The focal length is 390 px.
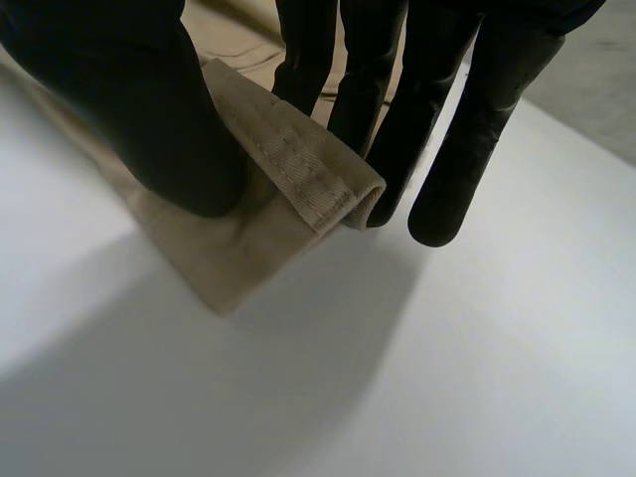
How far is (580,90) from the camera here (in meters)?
0.557

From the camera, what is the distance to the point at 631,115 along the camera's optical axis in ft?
1.779

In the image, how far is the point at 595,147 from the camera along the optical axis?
0.553 metres

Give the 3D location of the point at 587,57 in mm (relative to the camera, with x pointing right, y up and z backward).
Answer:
(378, 247, -536)

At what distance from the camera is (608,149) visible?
57.2 cm

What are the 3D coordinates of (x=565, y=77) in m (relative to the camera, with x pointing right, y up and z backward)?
(0.362, 0.228, -0.558)

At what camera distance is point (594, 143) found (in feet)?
1.889

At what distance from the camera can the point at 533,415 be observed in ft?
0.496

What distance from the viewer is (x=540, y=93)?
58.2cm

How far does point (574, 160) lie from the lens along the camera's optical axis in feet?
1.406

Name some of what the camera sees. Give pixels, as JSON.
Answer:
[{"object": "shorts", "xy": [298, 159]}]
